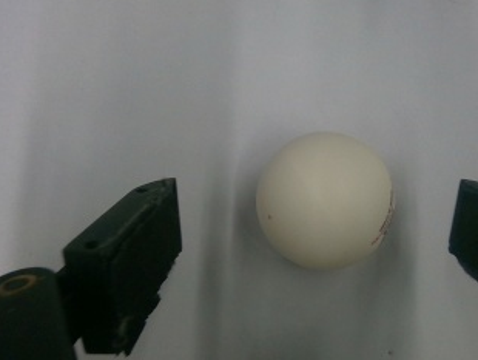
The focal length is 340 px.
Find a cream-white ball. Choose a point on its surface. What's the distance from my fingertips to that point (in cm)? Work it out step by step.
Where the fingertips would meet: pixel (315, 197), depth ≈ 11.4 cm
Cream-white ball: pixel (324, 200), depth ≈ 8.5 cm
Forward = object depth - fingertip depth = 8.5 - 11.4 = -2.9 cm
Right of the fingertips ≈ 0.0 cm
Down from the fingertips ≈ -0.1 cm
Distance = sqrt(forward^2 + right^2 + down^2) = sqrt((-2.9)^2 + 0.0^2 + (-0.1)^2) = 2.9 cm
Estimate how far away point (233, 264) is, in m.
0.122
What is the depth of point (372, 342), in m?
0.120
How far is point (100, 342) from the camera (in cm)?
6.4
